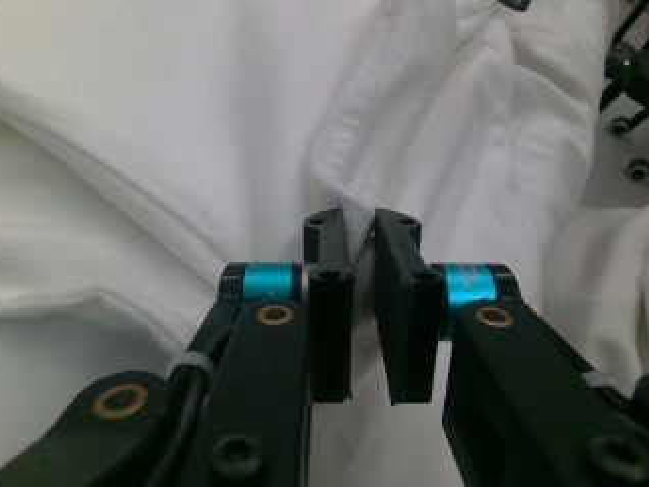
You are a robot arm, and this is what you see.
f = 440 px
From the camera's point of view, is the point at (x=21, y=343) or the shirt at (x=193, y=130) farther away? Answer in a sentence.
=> Depth comparison of the shirt at (x=193, y=130) and the point at (x=21, y=343): the farther is the shirt at (x=193, y=130).
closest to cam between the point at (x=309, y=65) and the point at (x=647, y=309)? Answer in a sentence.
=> For the point at (x=309, y=65) versus the point at (x=647, y=309), closer to the camera is the point at (x=309, y=65).
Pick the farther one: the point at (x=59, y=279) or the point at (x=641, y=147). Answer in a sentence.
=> Of the point at (x=59, y=279) and the point at (x=641, y=147), the more remote from the camera is the point at (x=641, y=147).
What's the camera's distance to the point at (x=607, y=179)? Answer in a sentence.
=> By my estimate, the point at (x=607, y=179) is 1346 mm from the camera.
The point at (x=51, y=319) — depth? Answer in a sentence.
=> Along the camera's viewing axis, the point at (x=51, y=319) is 113 mm out.
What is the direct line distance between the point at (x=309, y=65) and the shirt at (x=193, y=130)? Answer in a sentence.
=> The point at (x=309, y=65) and the shirt at (x=193, y=130) are 53 mm apart.
